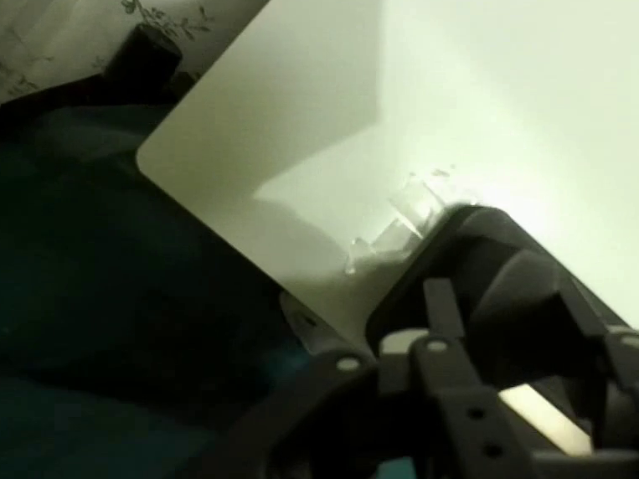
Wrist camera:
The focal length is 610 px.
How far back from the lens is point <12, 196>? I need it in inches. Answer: Seen from the camera, point <12, 196> lies at a depth of 11.1 in.
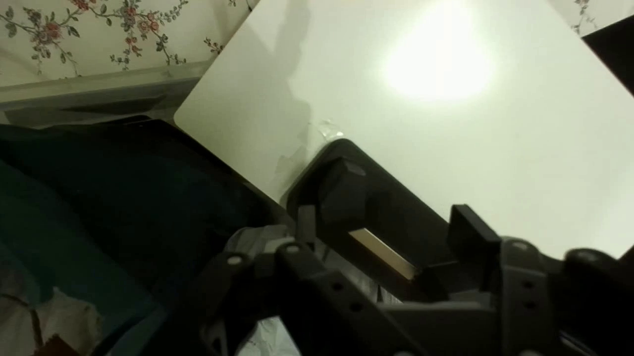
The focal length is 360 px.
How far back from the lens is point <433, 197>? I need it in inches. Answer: Seen from the camera, point <433, 197> lies at a depth of 9.6 in.
